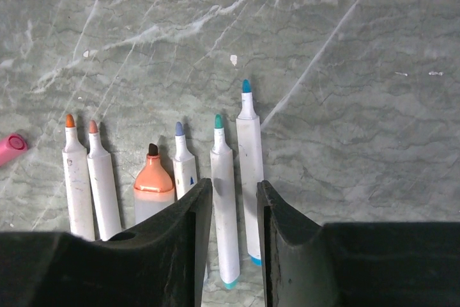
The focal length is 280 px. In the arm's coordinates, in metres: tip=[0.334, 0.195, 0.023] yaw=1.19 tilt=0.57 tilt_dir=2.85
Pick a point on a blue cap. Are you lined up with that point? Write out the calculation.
Blue cap: at (247, 89)
Going straight down, the gripper lands at: (237, 176)
Gap right in the picture ≈ 0.006 m
Gap up in the picture ≈ 0.050 m
Picture right, in the arm's axes = (cos(yaw), sin(yaw)) = (cos(1.19), sin(1.19)) = (0.372, 0.928)
Picture up, in the arm's axes = (-sin(yaw), cos(yaw)) = (-0.928, 0.372)
Move = gap right * picture right + gap up * picture up = 0.006 * (0.372, 0.928) + 0.050 * (-0.928, 0.372) = (-0.044, 0.024) m
New position = tip + move = (0.334, 0.195) + (-0.044, 0.024) = (0.290, 0.219) m
Length of the move = sqrt((-0.044)^2 + 0.024^2) = 0.050 m
Lined up (within 0.02 m)? 0.050 >= 0.02, so no
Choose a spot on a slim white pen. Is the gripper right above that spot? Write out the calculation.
Slim white pen: at (98, 158)
Going straight down, the gripper lands at: (237, 176)
Gap right in the picture ≈ -0.079 m
Gap up in the picture ≈ 0.012 m
Picture right, in the arm's axes = (cos(yaw), sin(yaw)) = (cos(1.19), sin(1.19)) = (0.372, 0.928)
Picture up, in the arm's axes = (-sin(yaw), cos(yaw)) = (-0.928, 0.372)
Move = gap right * picture right + gap up * picture up = -0.079 * (0.372, 0.928) + 0.012 * (-0.928, 0.372) = (-0.041, -0.069) m
New position = tip + move = (0.334, 0.195) + (-0.041, -0.069) = (0.293, 0.126) m
Length of the move = sqrt((-0.041)^2 + (-0.069)^2) = 0.080 m
Lined up (within 0.02 m)? 0.080 >= 0.02, so no
